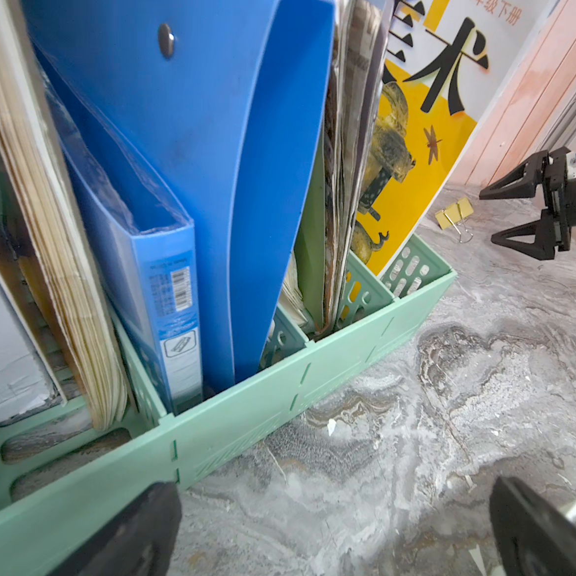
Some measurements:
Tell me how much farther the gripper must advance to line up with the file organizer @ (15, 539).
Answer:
About 0.7cm, forward only.
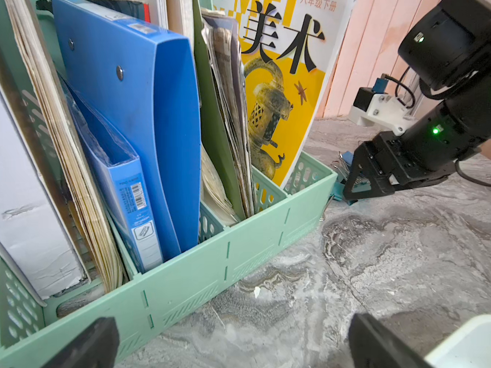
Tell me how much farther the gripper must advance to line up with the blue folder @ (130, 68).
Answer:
About 8.6cm, forward only.
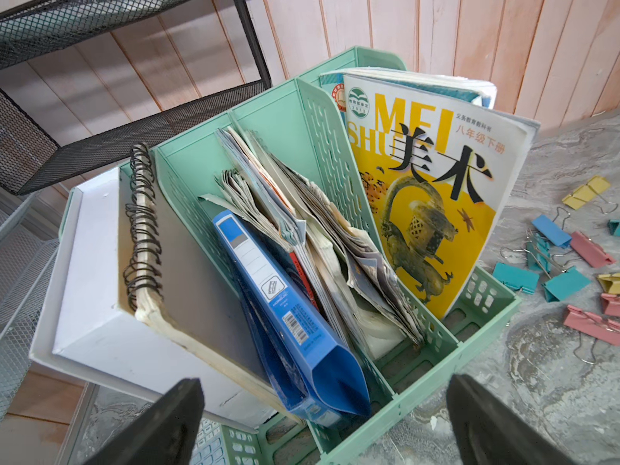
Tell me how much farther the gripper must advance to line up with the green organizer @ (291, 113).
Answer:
About 26.5cm, forward only.
